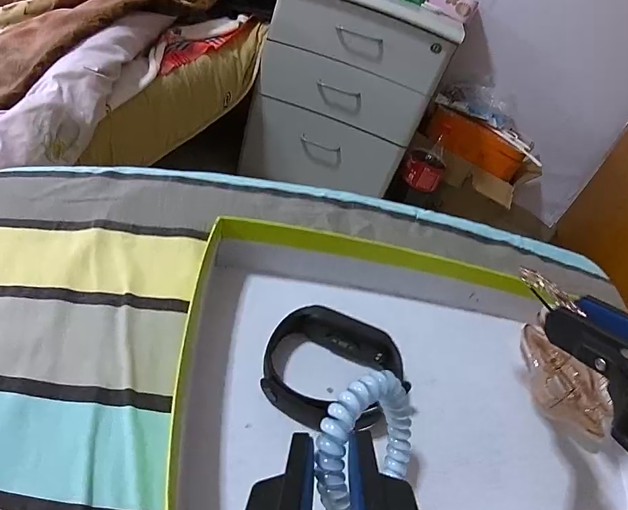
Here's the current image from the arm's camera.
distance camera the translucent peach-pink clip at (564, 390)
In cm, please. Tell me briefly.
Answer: Around 19.8 cm.
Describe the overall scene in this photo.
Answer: A gripper reaches into a shallow white box with a green rim, which holds a black wristband, a light blue coil and a translucent peach-pink clip. The box rests on a striped cloth in shades of grey, yellow and turquoise. Behind it are a bed with rumpled bedding, a grey drawer unit and some clutter in the corner.
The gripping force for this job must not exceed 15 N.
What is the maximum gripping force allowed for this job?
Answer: 15 N
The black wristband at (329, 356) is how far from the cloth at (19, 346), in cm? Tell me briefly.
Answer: approx 15.3 cm
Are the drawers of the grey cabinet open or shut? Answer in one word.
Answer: Shut
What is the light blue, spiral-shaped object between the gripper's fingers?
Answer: It looks like a coiled plastic hair tie.
